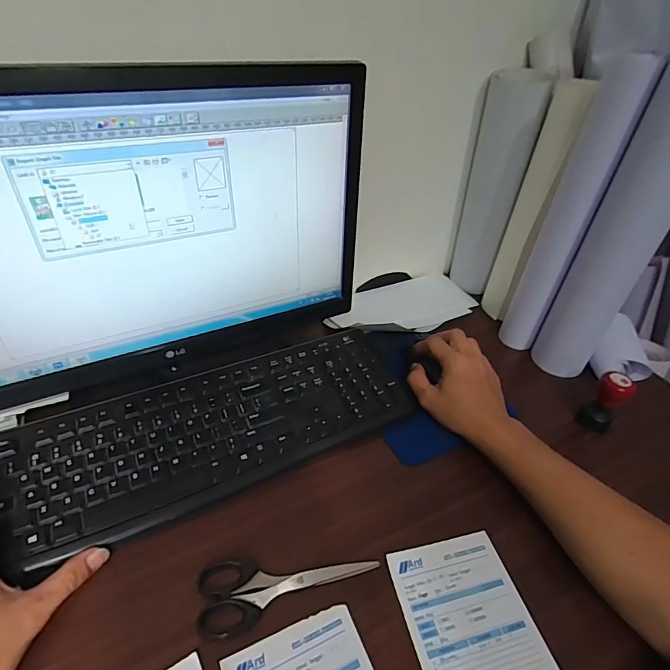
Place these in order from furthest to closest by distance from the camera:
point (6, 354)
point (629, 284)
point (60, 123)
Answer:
1. point (629, 284)
2. point (6, 354)
3. point (60, 123)

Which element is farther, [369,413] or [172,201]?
[369,413]

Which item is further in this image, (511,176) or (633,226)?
(511,176)

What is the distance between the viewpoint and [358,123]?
41.9 centimetres

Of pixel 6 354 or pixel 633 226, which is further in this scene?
pixel 633 226

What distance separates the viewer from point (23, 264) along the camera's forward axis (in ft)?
1.145

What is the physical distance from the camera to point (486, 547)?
40.9 centimetres

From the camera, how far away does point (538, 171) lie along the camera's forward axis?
1.858 feet

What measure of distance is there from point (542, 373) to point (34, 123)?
2.056ft

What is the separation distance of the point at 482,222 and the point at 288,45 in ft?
1.522

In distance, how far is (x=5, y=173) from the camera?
311 mm

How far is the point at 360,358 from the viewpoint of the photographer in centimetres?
55.5

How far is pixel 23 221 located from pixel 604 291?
609mm

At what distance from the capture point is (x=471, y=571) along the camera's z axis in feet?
1.287

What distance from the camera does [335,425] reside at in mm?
480

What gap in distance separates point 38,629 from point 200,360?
30.9 centimetres

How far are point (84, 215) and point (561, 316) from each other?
0.563 metres

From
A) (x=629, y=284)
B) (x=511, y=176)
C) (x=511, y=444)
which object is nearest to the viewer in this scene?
(x=511, y=444)

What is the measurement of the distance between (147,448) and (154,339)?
0.111m

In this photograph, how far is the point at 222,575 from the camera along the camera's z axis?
0.367 m

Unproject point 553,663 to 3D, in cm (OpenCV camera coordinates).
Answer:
(17.3, 26.0, 34.0)

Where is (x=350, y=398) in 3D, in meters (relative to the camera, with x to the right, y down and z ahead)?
(0.019, 0.076, 0.510)

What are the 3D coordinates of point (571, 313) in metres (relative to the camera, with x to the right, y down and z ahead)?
(0.313, -0.028, 0.569)
